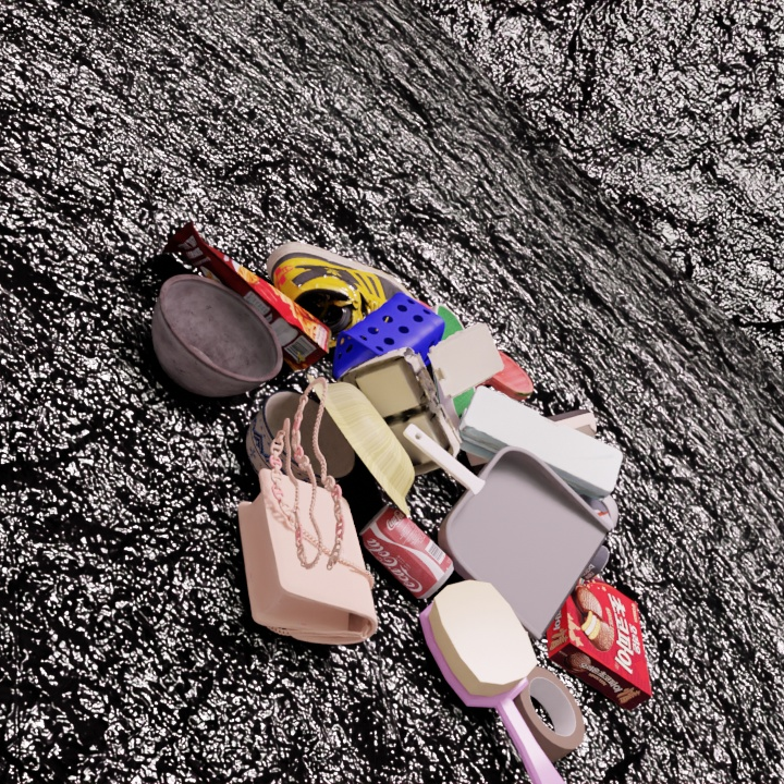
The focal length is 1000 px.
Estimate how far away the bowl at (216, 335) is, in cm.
103.8
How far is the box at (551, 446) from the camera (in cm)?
119.9
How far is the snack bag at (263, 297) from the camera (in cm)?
113.3
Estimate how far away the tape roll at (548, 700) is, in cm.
104.1
